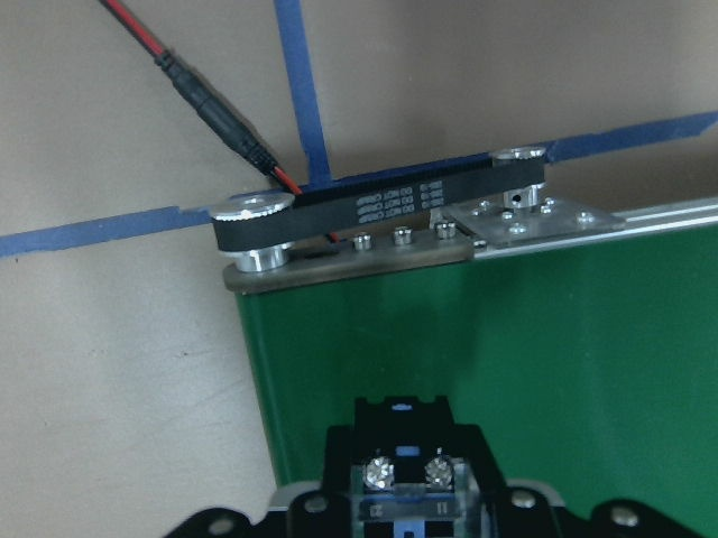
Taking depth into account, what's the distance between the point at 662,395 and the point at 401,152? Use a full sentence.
The real-world distance between the point at 662,395 and the point at 401,152 is approximately 14.3 centimetres.
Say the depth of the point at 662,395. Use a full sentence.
The distance between the lens and the point at 662,395 is 19.8 centimetres.
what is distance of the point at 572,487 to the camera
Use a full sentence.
The estimated depth of the point at 572,487 from the camera is 20.5 centimetres.
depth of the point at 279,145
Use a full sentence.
The z-distance from the camera to the point at 279,145 is 22.2 centimetres.
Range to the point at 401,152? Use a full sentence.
The z-distance from the camera to the point at 401,152 is 22.9 centimetres.
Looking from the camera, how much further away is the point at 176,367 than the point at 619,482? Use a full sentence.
From the camera, the point at 176,367 is more distant than the point at 619,482 by 4.2 centimetres.
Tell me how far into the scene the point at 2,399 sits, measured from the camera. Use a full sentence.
Along the camera's viewing axis, the point at 2,399 is 24.4 centimetres out.
